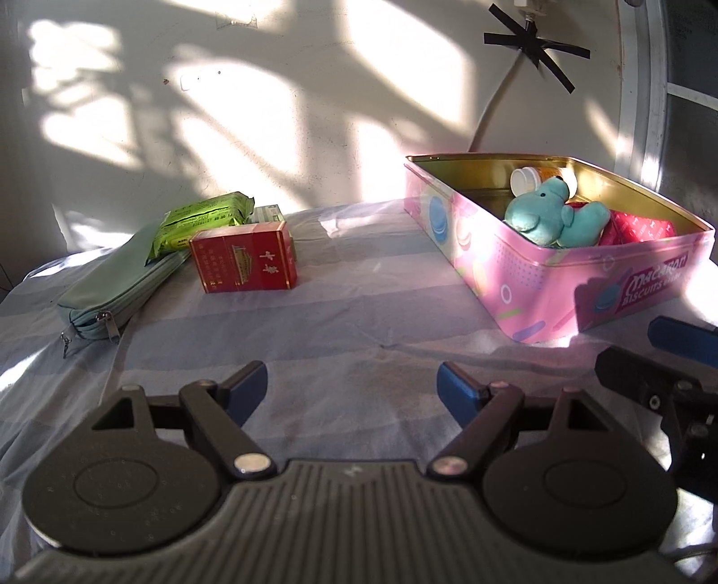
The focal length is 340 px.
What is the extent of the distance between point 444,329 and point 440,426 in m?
0.082

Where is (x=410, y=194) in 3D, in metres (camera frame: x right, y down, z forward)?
(0.077, -0.120, 0.411)

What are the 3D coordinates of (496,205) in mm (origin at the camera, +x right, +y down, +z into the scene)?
(209, -120, 435)

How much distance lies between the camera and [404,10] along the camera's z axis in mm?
335

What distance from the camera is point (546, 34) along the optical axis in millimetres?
355

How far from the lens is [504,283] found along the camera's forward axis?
0.212 metres

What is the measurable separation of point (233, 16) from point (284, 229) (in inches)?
12.79

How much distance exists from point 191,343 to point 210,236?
0.092 m

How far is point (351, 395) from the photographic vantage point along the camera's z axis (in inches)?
7.49

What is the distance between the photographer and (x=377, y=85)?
397 millimetres

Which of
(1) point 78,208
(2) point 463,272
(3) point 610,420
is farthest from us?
(1) point 78,208

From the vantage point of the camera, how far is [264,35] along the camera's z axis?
0.335 meters

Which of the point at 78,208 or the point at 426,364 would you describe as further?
the point at 78,208

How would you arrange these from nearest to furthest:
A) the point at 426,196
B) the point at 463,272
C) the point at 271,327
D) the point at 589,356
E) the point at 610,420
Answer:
1. the point at 610,420
2. the point at 589,356
3. the point at 271,327
4. the point at 463,272
5. the point at 426,196

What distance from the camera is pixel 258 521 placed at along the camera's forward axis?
0.044 metres

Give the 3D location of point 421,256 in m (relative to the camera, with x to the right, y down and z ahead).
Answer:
(0.070, -0.032, 0.323)

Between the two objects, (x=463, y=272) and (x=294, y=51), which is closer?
(x=463, y=272)

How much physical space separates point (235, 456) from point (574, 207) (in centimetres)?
36.9

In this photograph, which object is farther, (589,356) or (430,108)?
(430,108)

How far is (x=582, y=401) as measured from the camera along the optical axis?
2.99 inches

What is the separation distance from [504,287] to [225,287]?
0.233m

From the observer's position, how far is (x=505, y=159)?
1.455 ft

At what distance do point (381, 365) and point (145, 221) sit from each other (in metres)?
0.448
